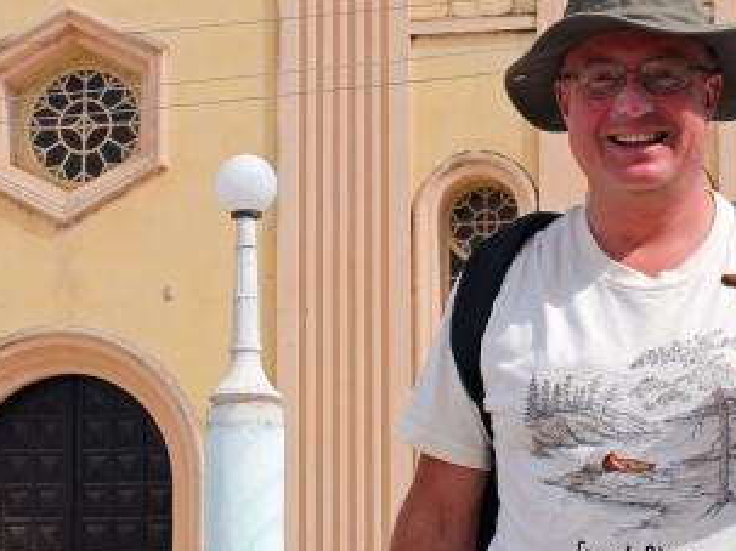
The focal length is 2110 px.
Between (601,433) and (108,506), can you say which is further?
(108,506)

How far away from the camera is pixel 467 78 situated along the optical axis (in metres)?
17.1

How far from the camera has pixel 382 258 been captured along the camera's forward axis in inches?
666

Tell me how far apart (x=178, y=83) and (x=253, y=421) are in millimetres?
6954

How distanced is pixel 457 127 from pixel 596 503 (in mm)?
14186

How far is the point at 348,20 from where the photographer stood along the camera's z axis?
17318 mm

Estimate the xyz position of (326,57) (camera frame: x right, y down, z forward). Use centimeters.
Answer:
(-34, -178, 1727)

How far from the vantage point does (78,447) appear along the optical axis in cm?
1745

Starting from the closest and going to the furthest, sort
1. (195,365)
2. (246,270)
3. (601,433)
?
(601,433) → (246,270) → (195,365)

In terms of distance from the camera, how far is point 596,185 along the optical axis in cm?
313

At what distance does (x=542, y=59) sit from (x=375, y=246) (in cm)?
1371

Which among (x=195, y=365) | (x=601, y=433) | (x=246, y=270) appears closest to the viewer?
(x=601, y=433)

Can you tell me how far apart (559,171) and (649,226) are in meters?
13.6

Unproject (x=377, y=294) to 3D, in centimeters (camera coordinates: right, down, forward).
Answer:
(8, 16, 1685)

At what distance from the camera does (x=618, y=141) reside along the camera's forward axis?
3.08 m

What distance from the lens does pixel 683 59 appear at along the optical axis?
312 cm

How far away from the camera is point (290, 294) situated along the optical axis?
55.7 feet

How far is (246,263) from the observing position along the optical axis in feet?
37.6

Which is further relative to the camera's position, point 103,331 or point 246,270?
point 103,331

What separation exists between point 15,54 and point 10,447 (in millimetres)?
3332

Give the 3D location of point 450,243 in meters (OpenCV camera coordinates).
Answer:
(0.67, -0.25, 17.18)

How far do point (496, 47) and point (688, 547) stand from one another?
1438 centimetres

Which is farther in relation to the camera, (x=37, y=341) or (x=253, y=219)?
(x=37, y=341)
